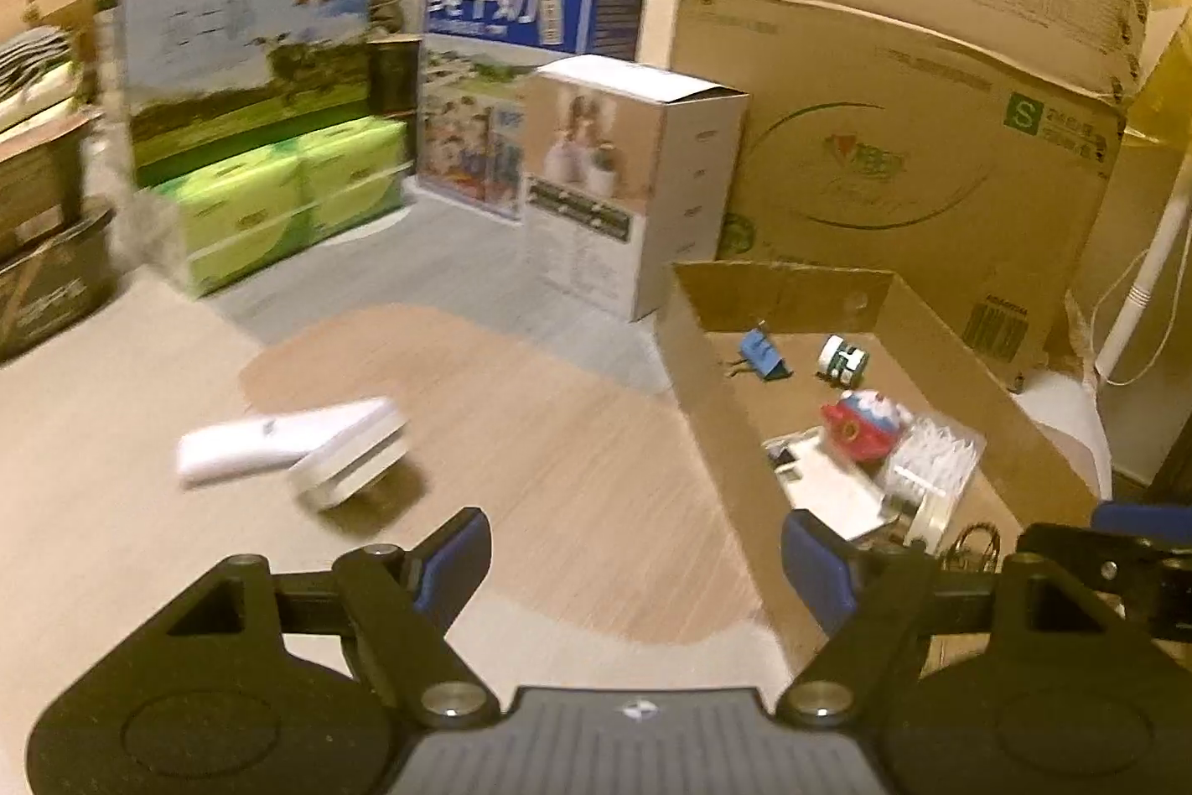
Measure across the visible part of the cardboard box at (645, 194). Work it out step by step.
Actual span ≈ 17.4 cm
Edge pixels: (525, 169), (722, 210)
Span in the image = √((722 - 525)² + (210 - 169)²) = 201 px
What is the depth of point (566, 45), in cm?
50.7
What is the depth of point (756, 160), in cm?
52.9
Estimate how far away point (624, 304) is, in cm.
50.0
